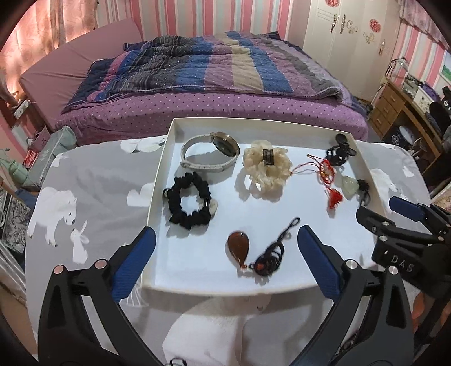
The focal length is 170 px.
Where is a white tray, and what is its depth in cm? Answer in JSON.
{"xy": [158, 180], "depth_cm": 19.7}
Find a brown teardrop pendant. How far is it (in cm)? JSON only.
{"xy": [239, 248], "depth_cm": 17.8}
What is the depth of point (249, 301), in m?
0.154
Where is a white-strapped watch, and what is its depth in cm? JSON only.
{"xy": [210, 158], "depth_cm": 25.4}
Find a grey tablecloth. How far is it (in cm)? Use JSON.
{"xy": [93, 183], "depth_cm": 22.0}
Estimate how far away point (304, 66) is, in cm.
105.2
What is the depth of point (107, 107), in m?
0.798
